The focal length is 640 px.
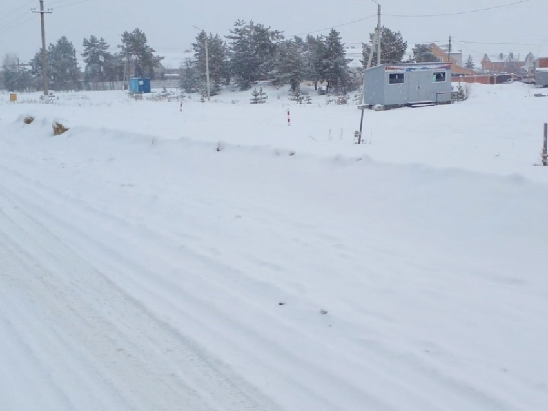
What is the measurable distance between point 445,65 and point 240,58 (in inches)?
1325

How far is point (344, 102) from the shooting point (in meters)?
46.7

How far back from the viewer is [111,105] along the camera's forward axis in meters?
40.0

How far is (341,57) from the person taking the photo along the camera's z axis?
62.2 m

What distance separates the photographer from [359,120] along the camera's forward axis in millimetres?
29578

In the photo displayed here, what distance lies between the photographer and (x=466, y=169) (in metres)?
9.33

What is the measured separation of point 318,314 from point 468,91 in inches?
1775

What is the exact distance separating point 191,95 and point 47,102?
3218 centimetres

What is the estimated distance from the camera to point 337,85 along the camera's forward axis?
210 feet

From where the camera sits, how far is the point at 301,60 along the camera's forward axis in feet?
216

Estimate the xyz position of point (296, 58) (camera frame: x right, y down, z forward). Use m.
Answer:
(2.27, -15.00, 65.19)

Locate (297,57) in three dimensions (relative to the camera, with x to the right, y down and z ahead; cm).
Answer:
(240, -1510, 6506)

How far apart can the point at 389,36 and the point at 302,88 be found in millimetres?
13167

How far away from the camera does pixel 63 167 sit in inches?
582

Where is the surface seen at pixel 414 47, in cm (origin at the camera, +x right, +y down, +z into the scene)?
(1740, -1955, 7875)

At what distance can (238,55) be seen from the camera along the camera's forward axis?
236 ft
